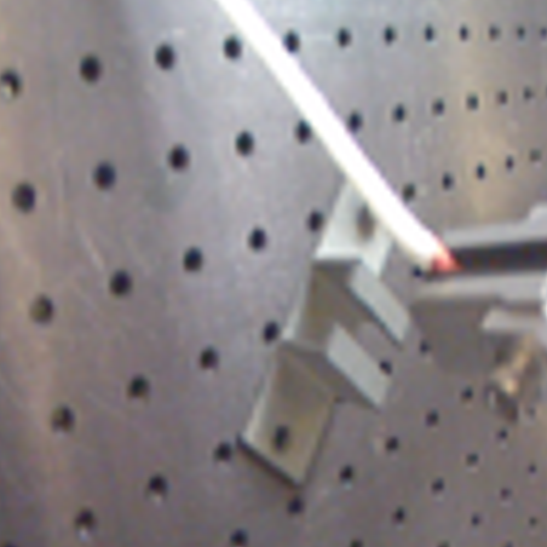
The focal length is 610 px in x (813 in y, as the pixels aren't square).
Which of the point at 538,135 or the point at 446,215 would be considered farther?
the point at 538,135

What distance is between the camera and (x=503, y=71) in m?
0.285

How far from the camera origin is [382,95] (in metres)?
0.238

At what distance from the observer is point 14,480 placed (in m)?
0.161

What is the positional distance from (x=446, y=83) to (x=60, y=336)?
18.4cm

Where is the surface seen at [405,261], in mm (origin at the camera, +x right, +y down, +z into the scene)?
(55, -4, 247)

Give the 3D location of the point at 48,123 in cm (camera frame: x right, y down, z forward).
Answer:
(-6.5, -3.3, 16.6)

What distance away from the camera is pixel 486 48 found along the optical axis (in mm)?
277

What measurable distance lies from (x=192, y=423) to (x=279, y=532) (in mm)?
48

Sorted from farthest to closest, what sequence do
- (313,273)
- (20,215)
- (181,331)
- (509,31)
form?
(509,31) → (313,273) → (181,331) → (20,215)

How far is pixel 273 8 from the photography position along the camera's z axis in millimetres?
209

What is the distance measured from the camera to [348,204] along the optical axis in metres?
0.223

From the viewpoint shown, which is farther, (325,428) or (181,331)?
(325,428)

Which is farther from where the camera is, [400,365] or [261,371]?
[400,365]

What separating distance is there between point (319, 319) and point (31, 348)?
3.89 inches

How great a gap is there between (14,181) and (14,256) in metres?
0.016

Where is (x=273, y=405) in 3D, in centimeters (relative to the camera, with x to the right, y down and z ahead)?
(0.0, 3.4, 20.7)

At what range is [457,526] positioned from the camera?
0.269 m

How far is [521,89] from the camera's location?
0.294 metres

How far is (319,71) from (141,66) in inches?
2.76

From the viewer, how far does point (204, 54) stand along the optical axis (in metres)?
0.194

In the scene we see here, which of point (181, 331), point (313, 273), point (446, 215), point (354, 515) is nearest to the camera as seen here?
point (181, 331)
